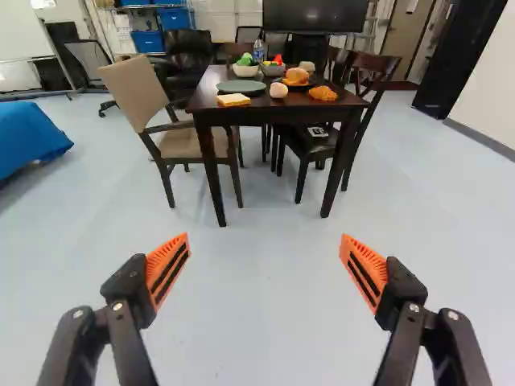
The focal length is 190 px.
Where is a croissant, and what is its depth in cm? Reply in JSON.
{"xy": [323, 94], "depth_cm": 82.5}
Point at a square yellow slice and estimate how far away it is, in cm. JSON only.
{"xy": [234, 100], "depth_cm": 76.7}
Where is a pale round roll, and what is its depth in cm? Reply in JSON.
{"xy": [279, 90], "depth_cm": 81.2}
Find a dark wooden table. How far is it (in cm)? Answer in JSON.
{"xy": [265, 115], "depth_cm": 79.7}
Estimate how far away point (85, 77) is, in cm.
255.4
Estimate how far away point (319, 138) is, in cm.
122.7
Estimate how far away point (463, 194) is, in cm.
154.1
